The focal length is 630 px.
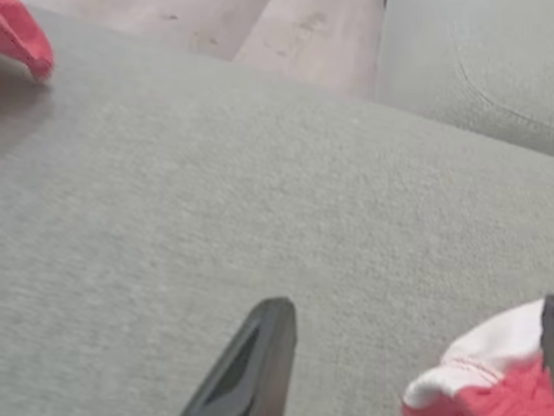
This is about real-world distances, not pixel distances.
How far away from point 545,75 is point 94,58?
40.9 centimetres

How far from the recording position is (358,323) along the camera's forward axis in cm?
21.6

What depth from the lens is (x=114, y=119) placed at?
298mm

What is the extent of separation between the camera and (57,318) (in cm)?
20.1

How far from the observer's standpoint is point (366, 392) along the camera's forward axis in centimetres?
19.3

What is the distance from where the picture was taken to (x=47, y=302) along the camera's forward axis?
8.07 inches

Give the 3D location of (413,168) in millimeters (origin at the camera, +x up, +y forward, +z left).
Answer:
(20, 316, -69)

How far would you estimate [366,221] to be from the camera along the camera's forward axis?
0.874 feet

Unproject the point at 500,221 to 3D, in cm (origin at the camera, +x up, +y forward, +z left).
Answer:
(-0.6, 28.8, -10.6)

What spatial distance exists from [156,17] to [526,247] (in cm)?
118.6

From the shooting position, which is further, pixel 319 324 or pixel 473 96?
pixel 473 96

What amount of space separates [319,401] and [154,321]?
0.057m

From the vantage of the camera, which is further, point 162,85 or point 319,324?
point 162,85

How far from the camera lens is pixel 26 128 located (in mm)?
280

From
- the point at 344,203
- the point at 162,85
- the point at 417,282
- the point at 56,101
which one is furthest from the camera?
the point at 162,85

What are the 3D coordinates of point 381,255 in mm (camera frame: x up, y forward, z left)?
(-19, 248, -42)

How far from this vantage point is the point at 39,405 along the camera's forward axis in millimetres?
177

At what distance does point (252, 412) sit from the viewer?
0.265 ft

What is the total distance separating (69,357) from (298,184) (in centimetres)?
12.5

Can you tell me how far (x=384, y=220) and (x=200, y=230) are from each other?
77mm

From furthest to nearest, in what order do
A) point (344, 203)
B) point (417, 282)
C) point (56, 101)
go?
point (56, 101), point (344, 203), point (417, 282)

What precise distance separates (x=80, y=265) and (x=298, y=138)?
0.133 meters

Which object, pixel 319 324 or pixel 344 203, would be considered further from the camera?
pixel 344 203
